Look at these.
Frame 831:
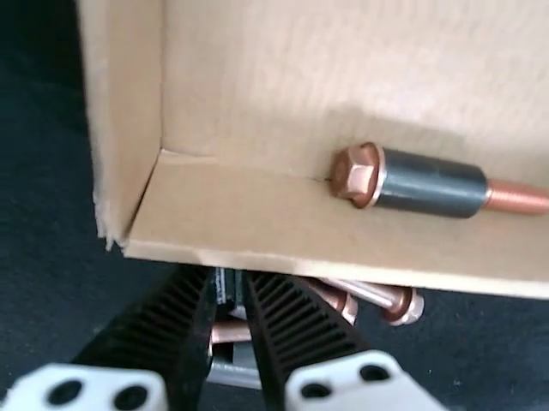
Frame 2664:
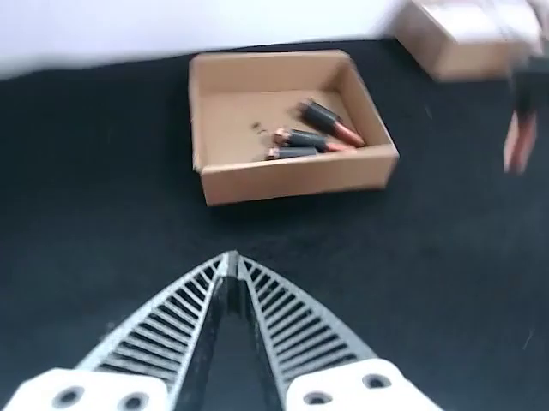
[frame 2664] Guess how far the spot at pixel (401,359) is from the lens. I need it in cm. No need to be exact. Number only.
28
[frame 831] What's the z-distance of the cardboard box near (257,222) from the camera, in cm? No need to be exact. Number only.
12
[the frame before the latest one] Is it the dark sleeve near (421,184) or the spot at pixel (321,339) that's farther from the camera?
dark sleeve near (421,184)
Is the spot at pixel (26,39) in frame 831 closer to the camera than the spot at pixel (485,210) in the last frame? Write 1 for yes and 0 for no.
1
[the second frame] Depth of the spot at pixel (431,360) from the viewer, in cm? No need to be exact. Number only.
28
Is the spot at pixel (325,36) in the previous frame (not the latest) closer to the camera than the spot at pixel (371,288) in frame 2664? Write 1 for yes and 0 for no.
1
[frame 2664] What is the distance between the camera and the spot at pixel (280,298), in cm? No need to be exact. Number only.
10
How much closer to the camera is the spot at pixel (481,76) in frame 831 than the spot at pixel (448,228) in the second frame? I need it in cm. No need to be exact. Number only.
25
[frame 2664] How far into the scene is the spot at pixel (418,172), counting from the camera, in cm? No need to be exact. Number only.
42
